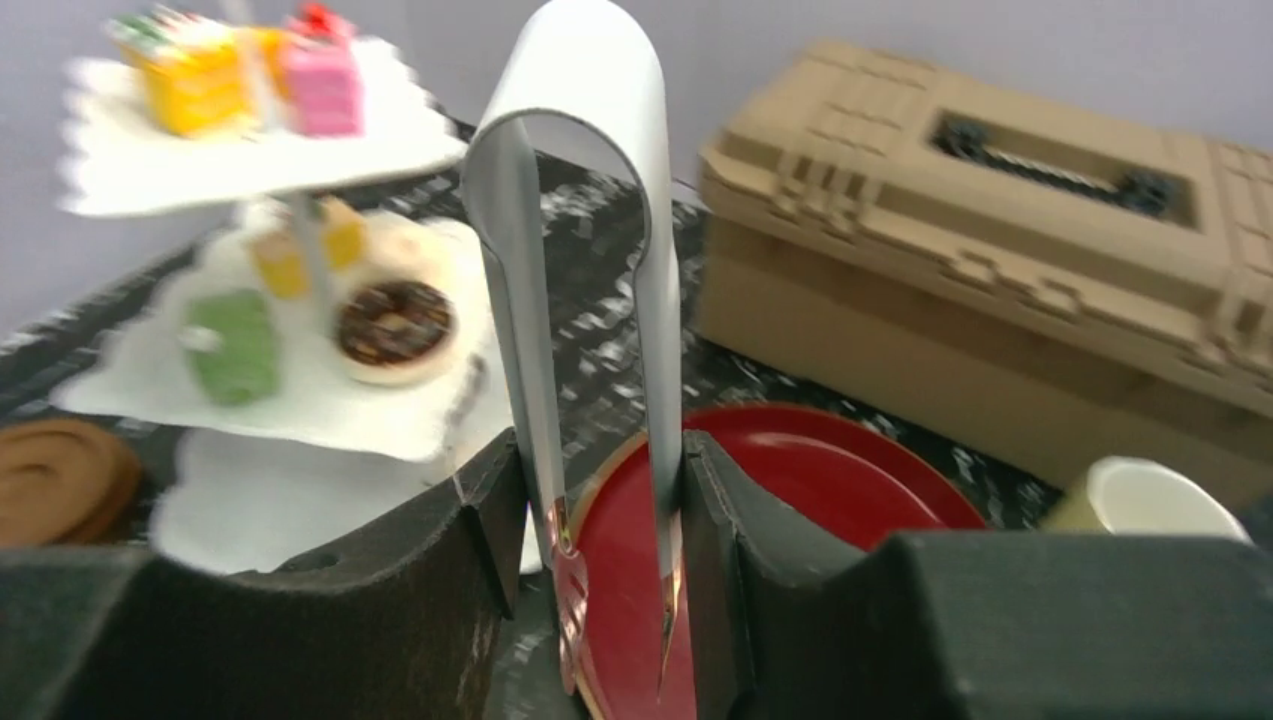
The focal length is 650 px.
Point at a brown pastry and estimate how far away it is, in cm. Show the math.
Location: (395, 323)
Endpoints: (337, 332), (452, 332)
Size in the image = 452 − 337 = 115 px
Physical size ≈ 6.1 cm
Depth = focal length × physical size / size in the image = 650 × 6.1 / 115 = 34.5 cm
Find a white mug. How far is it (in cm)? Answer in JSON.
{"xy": [1134, 498], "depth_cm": 37.4}
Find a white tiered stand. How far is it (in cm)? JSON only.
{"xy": [138, 171], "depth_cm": 26.1}
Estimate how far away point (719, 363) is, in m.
0.580
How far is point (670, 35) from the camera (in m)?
0.685
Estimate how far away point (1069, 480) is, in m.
0.494
